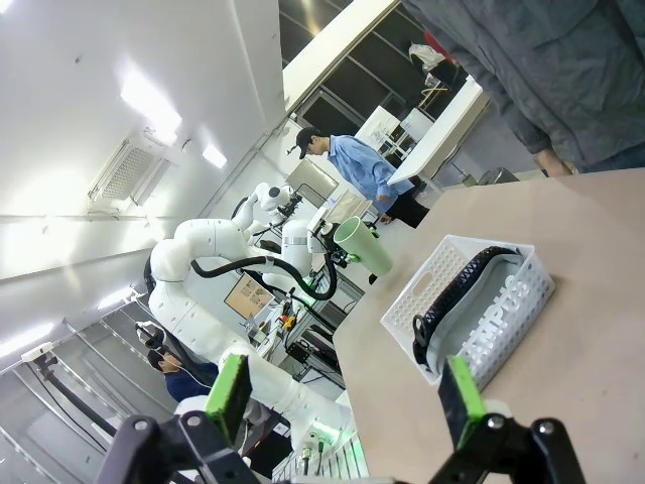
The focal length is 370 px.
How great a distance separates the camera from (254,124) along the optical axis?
478.4 cm

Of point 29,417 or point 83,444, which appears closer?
point 29,417

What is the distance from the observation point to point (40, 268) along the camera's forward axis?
7.417 ft

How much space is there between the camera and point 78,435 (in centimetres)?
237.5

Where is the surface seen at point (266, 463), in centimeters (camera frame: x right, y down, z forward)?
(-37.0, 142.6, 210.3)

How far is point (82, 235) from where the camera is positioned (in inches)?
103.11

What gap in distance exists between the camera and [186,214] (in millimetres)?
4796

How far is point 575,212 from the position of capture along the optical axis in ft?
1.52

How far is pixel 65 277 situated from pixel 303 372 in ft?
7.48

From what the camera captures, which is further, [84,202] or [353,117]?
[353,117]

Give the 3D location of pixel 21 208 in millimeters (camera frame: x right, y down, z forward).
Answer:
(-1880, -249, 1713)

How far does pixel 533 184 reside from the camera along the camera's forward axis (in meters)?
0.63

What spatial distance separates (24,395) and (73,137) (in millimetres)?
2265

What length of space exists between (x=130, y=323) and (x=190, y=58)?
10.502 ft

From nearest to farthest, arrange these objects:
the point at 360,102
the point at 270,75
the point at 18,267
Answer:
the point at 18,267 → the point at 270,75 → the point at 360,102

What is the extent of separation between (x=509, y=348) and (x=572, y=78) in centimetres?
38.8

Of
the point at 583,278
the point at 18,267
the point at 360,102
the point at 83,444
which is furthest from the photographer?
the point at 360,102

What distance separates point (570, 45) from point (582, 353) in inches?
15.48

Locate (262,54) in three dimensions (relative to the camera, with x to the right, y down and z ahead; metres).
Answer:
(-0.610, -1.967, 3.320)

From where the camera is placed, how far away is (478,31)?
0.45 meters

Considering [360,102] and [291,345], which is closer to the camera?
[291,345]

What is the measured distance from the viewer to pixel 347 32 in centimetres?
495.7

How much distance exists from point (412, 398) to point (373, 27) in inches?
228.54
